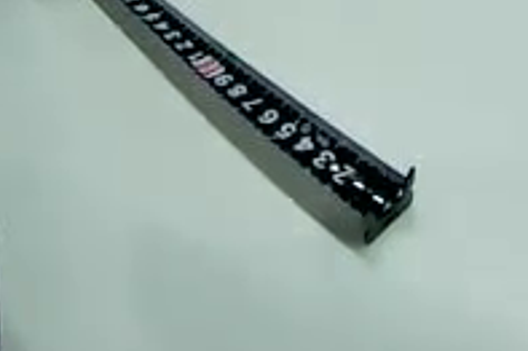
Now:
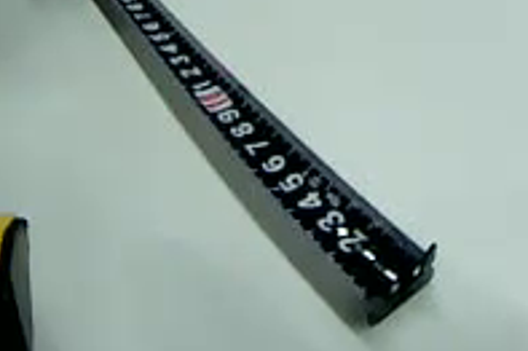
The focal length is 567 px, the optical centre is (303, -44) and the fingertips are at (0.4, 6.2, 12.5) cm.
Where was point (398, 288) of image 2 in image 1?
[386, 209]
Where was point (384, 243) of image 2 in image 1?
[371, 173]
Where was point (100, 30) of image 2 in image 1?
[91, 14]
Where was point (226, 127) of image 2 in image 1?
[223, 89]
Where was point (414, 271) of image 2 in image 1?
[397, 195]
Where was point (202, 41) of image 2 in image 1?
[189, 17]
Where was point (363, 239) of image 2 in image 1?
[352, 172]
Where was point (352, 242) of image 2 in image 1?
[344, 175]
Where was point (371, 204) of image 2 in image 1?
[356, 145]
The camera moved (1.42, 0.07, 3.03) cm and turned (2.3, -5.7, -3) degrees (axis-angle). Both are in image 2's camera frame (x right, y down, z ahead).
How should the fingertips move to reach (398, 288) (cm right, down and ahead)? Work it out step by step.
Match in image 1: (386, 209)
Lens distortion: too large to triangulate
Depth ≈ 13.7 cm
Right of the camera ≈ 2.6 cm
Down from the camera ≈ 9.2 cm
From the fingertips = (right, down, depth) − fingertips = (2.6, 9.2, 13.7) − (0.4, 6.2, 12.5) = (2.2, 3.0, 1.2) cm
Between the fingers? no
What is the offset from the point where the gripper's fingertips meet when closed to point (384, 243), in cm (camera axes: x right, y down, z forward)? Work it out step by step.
Match in image 1: (371, 173)
Lens distortion: too large to triangulate
Depth ≈ 14.9 cm
Right of the camera ≈ 2.4 cm
Down from the camera ≈ 8.3 cm
From the fingertips = (right, down, depth) − fingertips = (2.4, 8.3, 14.9) − (0.4, 6.2, 12.5) = (2.0, 2.1, 2.4) cm
Between the fingers? no
